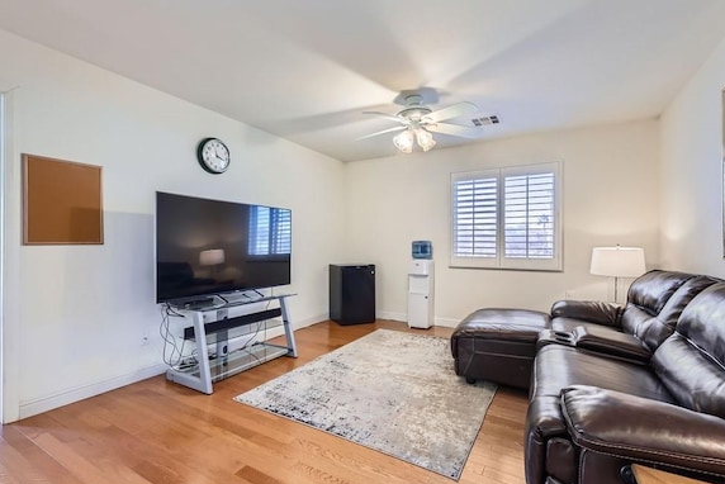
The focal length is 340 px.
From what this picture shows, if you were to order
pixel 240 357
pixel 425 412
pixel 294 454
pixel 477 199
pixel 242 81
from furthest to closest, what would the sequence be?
pixel 477 199, pixel 240 357, pixel 242 81, pixel 425 412, pixel 294 454

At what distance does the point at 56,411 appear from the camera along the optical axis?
2.36 m

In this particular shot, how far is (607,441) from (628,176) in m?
3.73

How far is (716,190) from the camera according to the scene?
2315 millimetres

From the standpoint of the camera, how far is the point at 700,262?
2579 millimetres

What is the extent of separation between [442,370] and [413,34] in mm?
2706

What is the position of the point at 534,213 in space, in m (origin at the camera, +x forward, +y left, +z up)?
(4.17, -2.12, 0.35)

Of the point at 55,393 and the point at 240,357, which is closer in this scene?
the point at 55,393

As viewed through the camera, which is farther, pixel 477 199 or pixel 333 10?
pixel 477 199

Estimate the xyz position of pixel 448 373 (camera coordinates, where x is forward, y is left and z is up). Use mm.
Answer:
(3019, -776, -1193)

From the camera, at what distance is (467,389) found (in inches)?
106

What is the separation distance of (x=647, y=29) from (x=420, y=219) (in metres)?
3.14

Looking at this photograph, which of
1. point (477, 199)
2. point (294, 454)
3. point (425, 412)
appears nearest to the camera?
point (294, 454)

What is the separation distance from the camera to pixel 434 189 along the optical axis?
15.9 ft

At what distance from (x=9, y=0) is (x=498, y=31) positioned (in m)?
2.86

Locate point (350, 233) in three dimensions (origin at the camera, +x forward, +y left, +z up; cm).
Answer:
(560, 20, 13)

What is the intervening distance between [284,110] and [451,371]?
302 cm

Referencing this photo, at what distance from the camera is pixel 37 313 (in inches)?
92.2

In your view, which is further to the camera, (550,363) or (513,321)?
(513,321)

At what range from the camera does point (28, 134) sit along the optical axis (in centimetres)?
232

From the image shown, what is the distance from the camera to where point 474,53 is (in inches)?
94.7

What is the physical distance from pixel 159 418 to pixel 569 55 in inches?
150

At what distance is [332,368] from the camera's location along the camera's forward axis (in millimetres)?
3163
